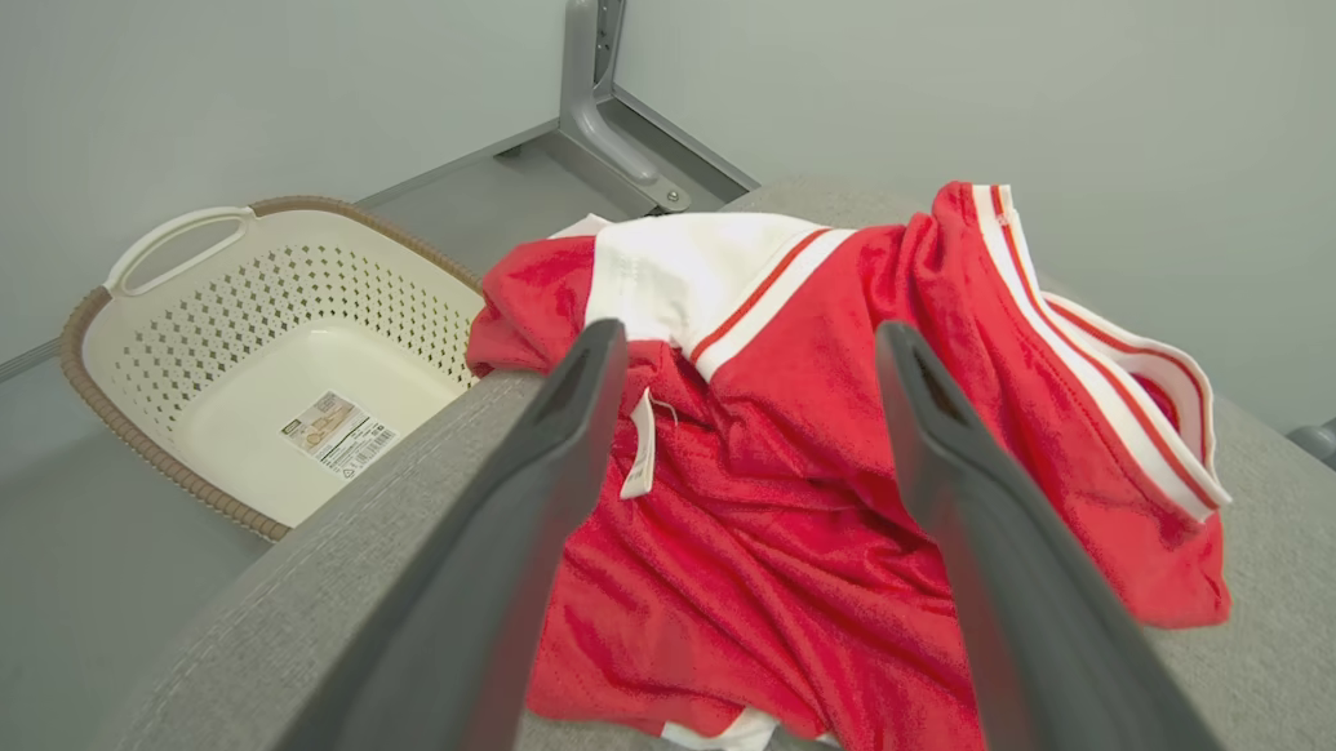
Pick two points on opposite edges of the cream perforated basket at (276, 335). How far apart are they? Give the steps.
Real span: about 24.5 cm
Edges: (134, 450), (403, 233)
Span in pixels = sqrt((403 - 134)^2 + (450 - 233)^2) = 346 px
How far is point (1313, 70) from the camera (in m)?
0.490
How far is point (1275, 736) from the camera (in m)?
0.230
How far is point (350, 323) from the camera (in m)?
0.627
